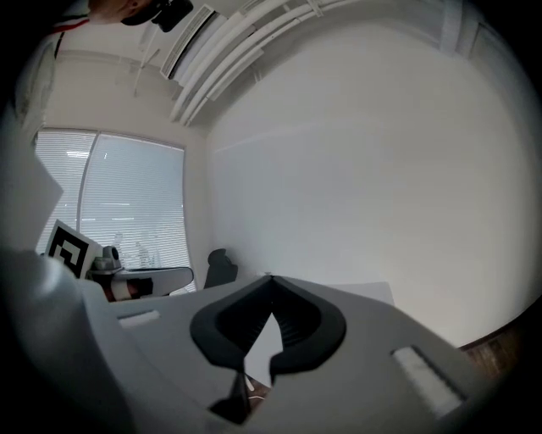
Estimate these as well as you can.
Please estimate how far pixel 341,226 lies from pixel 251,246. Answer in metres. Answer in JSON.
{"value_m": 0.666}
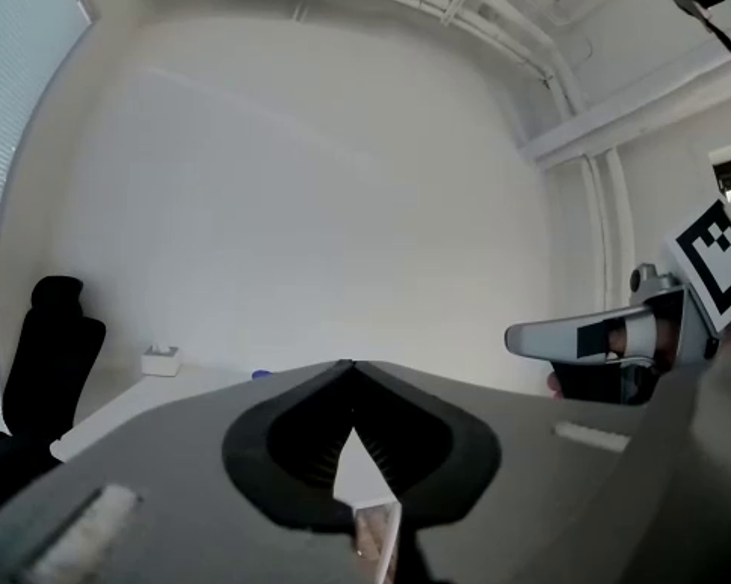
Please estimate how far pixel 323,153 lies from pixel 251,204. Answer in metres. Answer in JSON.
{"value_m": 0.376}
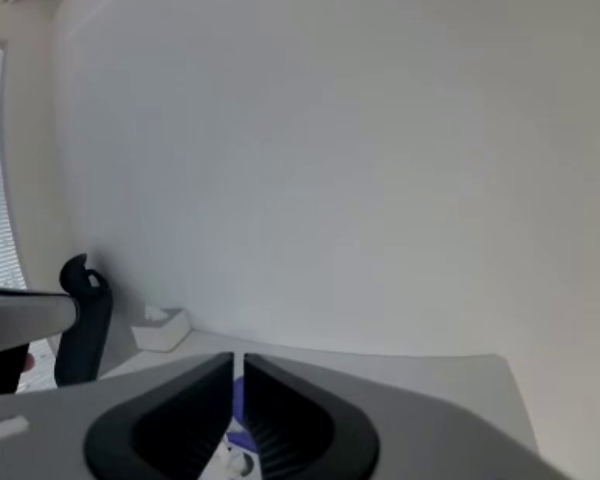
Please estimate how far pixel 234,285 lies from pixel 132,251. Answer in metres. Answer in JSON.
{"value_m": 0.393}
